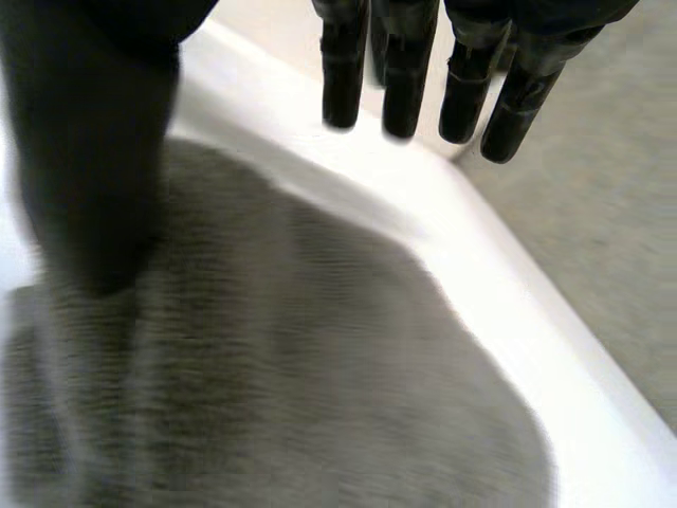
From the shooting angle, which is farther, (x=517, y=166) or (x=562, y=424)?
(x=517, y=166)

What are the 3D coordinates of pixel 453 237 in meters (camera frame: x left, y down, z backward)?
(-0.177, -0.019, -0.625)

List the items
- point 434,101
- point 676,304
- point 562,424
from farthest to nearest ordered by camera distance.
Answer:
point 434,101
point 676,304
point 562,424

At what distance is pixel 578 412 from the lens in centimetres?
47.0

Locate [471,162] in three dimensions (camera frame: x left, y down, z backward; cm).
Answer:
(-30.5, -19.7, -93.1)

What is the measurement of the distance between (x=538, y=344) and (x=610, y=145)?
40.7cm

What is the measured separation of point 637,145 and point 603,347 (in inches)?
13.20

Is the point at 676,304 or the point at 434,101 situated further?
the point at 434,101

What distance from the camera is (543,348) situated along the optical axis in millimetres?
532

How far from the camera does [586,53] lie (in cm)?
78.0

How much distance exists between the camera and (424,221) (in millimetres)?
604

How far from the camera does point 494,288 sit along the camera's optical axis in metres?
0.58

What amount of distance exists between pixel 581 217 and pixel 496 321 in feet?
1.11

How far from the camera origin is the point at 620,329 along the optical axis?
63.8 centimetres

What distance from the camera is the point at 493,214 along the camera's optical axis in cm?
83.4

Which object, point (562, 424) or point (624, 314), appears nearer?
point (562, 424)

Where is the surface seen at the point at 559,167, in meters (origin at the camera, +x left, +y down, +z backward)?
(-0.417, -0.154, -0.771)

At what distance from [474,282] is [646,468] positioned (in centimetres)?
27.6

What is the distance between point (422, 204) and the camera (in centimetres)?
65.0

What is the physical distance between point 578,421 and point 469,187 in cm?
52.1

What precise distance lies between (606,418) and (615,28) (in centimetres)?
68.4

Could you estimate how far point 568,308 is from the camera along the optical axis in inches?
26.95

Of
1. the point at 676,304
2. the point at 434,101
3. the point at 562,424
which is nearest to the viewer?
the point at 562,424
